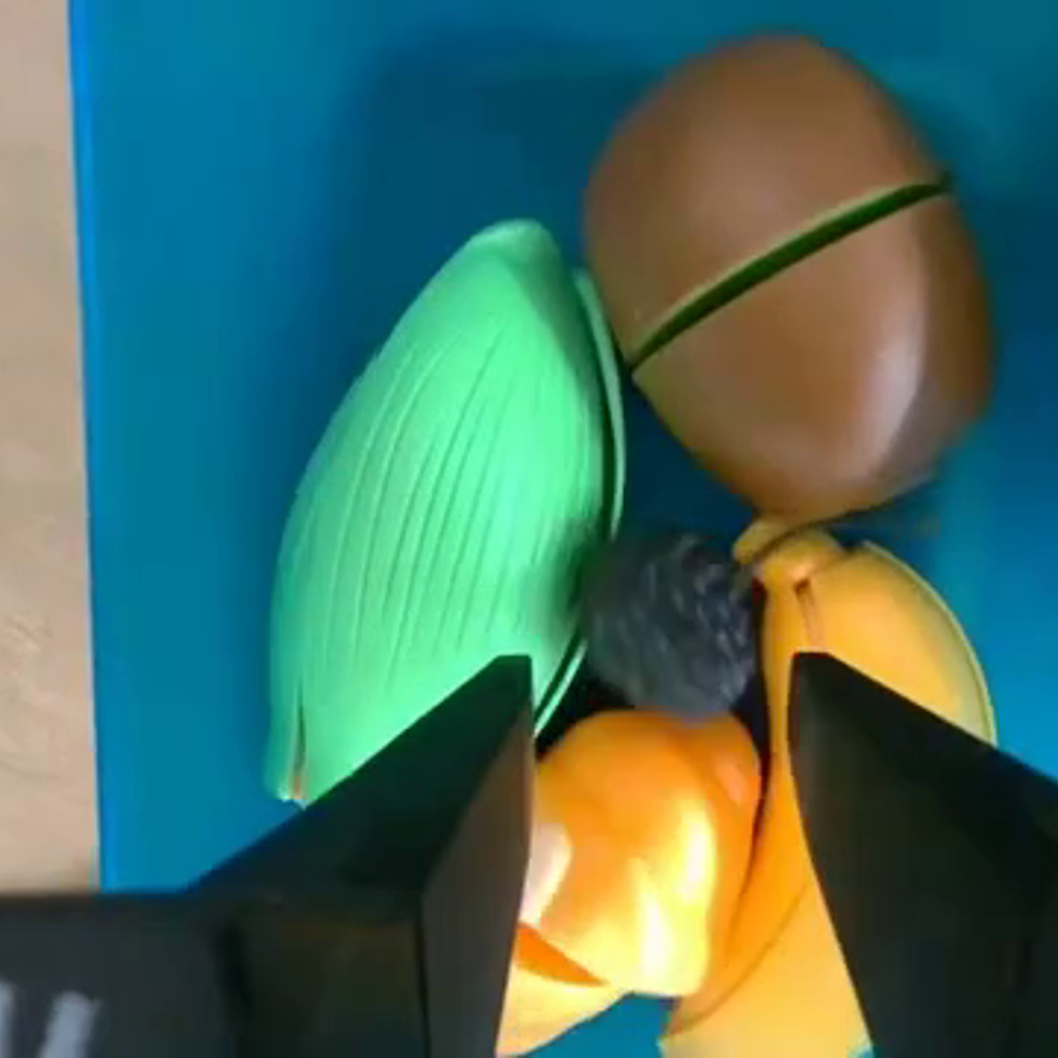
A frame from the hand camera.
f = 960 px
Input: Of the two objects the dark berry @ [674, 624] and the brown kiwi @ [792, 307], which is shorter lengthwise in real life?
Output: dark berry
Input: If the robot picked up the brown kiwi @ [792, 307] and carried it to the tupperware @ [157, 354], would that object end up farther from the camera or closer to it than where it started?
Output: farther
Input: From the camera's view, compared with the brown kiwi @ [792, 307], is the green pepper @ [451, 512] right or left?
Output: left
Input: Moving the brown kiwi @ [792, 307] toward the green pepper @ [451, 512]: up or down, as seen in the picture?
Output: down
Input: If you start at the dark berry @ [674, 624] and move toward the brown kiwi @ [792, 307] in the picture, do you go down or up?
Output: up
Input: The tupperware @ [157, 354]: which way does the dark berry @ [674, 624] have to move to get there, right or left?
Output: left
